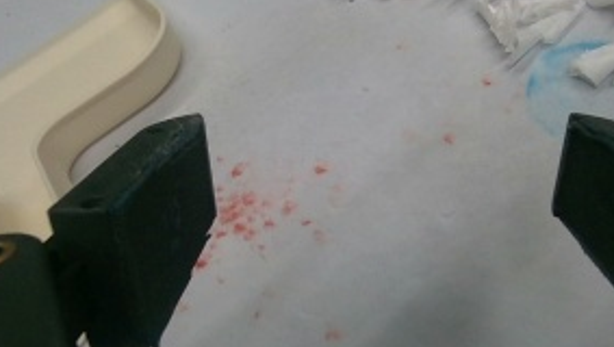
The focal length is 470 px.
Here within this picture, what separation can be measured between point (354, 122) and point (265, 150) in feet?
0.12

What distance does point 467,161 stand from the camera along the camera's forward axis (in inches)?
5.93

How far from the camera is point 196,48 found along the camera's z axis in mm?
234

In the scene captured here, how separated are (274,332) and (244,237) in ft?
0.12

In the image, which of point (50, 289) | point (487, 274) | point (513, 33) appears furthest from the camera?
point (513, 33)

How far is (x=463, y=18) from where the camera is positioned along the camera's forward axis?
0.19 m

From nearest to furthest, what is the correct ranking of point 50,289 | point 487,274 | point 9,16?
point 50,289
point 487,274
point 9,16

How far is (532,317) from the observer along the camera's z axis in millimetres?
118

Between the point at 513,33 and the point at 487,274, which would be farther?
the point at 513,33

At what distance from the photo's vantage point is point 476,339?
11.9 centimetres

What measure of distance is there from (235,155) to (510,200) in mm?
102

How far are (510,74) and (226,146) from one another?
0.11 metres

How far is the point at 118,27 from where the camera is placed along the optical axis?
26.1 centimetres

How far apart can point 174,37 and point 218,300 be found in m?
0.13

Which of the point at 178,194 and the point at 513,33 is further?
the point at 513,33

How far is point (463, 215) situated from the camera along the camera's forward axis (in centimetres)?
14.0

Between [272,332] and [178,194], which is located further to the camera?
[272,332]

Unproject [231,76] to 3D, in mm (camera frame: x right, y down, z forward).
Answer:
(-33, -43, 213)

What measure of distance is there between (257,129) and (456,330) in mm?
108

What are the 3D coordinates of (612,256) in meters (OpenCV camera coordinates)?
(0.057, 0.016, 0.081)

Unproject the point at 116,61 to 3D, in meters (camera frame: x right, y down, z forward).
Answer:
(-0.093, -0.055, 0.244)

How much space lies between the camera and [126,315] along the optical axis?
0.08m

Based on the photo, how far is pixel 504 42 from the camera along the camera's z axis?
0.567 feet
